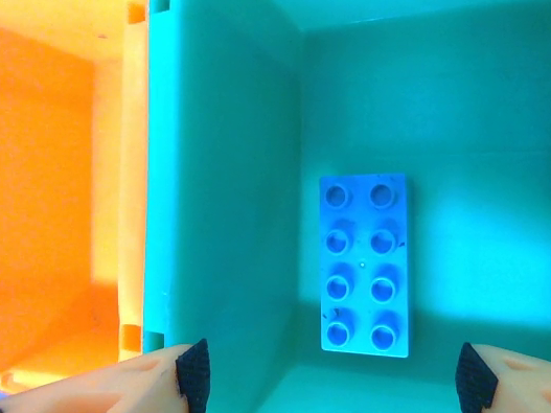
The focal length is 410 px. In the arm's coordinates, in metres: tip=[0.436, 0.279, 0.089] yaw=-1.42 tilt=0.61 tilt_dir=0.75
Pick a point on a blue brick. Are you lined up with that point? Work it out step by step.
Blue brick: at (364, 265)
Spot straight below the gripper: (384, 319)
Error right in the picture ≈ -0.007 m
Error up in the picture ≈ 0.018 m
Picture right, in the arm's axes = (cos(yaw), sin(yaw)) = (cos(-1.42), sin(-1.42)) = (0.150, -0.989)
Picture up, in the arm's axes = (-sin(yaw), cos(yaw)) = (0.989, 0.150)
Move = error right · picture right + error up · picture up = -0.007 · (0.150, -0.989) + 0.018 · (0.989, 0.150) = (0.017, 0.010) m
Goal = tip + move = (0.436, 0.279) + (0.017, 0.010) = (0.453, 0.289) m
Length of the move = √(0.017² + 0.010²) = 0.01972 m
Lined up (within 0.02 m)? 0.01972 < 0.02, so yes
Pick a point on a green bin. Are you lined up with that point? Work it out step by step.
Green bin: at (225, 163)
Spot straight below the gripper: (384, 319)
Error right in the picture ≈ -0.042 m
Error up in the picture ≈ 0.051 m
Picture right, in the arm's axes = (cos(yaw), sin(yaw)) = (cos(-1.42), sin(-1.42)) = (0.150, -0.989)
Picture up, in the arm's axes = (-sin(yaw), cos(yaw)) = (0.989, 0.150)
Move = error right · picture right + error up · picture up = -0.042 · (0.150, -0.989) + 0.051 · (0.989, 0.150) = (0.044, 0.049) m
Goal = tip + move = (0.436, 0.279) + (0.044, 0.049) = (0.480, 0.328) m
Length of the move = √(0.044² + 0.049²) = 0.066 m
Lined up (within 0.02 m)? 0.066 ≥ 0.02, so no
